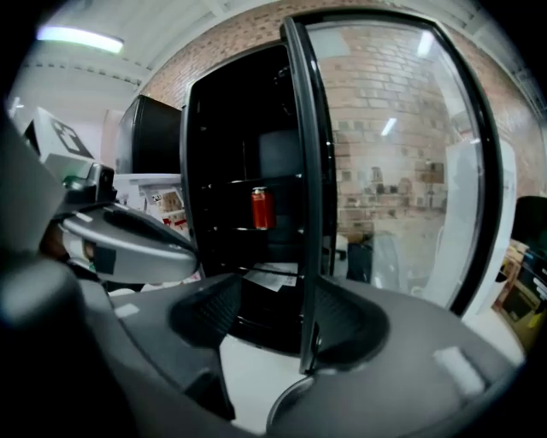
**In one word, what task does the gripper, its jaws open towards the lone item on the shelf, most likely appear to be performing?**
Retrieving

**Does the can located at (x=261, y=209) appear deeper in the image than the surface at (x=271, y=145)? Write 1 for yes and 0 for no.**
0

**distance camera the surface at (x=374, y=131)
[centimeters] Reply in plain English.**
Maybe 44.4 cm.

**What's the range from the camera to the surface at (x=305, y=102)? [centimeters] Reply in plain English.**
The surface at (x=305, y=102) sits about 14.3 cm away.

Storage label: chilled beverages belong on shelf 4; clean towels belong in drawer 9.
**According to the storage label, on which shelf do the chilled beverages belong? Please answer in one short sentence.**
The chilled beverages belong on shelf 4.

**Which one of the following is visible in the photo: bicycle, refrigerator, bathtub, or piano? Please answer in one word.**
Refrigerator

**What's the camera's distance to the surface at (x=259, y=141)? [centimeters] Reply in plain English.**
I'd estimate 54.8 cm.

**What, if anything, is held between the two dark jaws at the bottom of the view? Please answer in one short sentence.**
The jaws are not holding anything.

